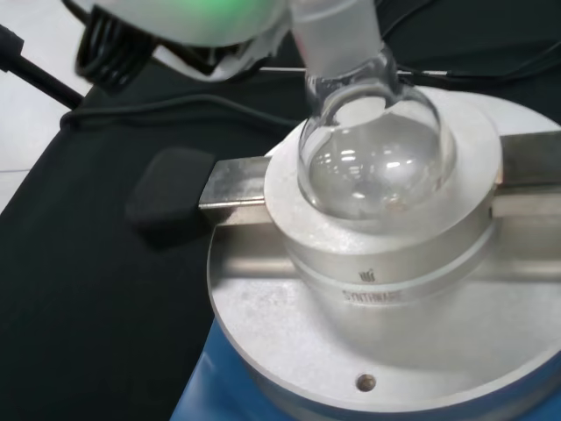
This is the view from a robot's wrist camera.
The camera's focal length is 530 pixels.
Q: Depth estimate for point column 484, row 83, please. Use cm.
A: 37.8
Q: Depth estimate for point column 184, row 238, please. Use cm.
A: 20.7
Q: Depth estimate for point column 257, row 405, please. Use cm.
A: 20.1
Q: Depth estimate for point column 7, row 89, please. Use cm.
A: 209.8
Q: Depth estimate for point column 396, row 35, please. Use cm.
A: 45.3
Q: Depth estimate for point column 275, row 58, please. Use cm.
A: 47.8
